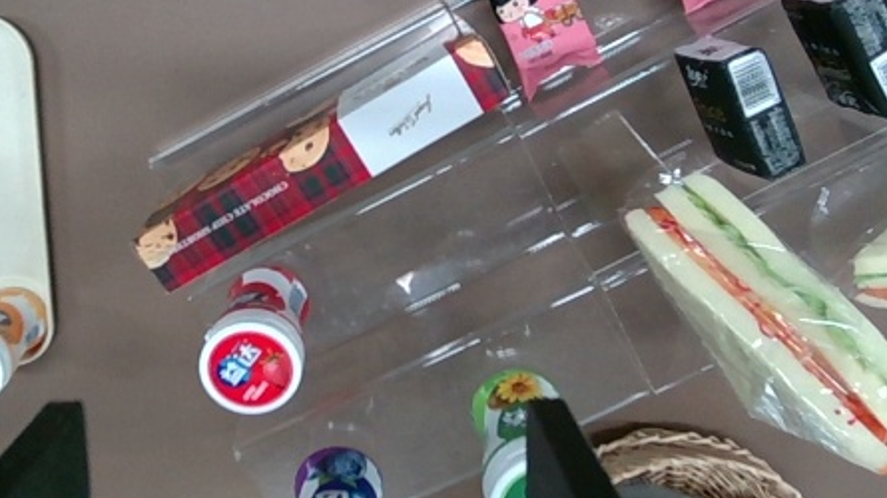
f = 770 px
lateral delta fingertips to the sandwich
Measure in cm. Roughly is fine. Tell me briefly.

For the sandwich: 20 cm right.

